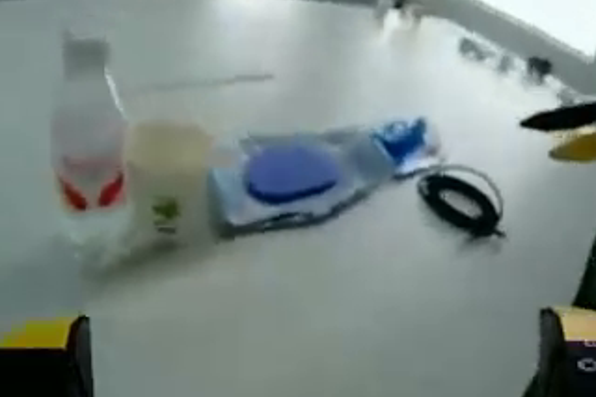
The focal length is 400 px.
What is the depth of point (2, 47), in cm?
53.9
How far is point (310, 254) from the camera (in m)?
0.352
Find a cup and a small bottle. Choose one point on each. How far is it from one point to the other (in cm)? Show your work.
Cup: pixel (166, 155), depth ≈ 28.9 cm
Small bottle: pixel (88, 129), depth ≈ 21.5 cm
Difference in the image plane ≈ 3.2 cm
Depth difference = 28.9 − 21.5 = 7.4 cm
Straight-line distance = √(difference in the image plane² + depth difference²) = √(3.2² + 7.4²) = 8.1 cm
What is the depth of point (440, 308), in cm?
32.7
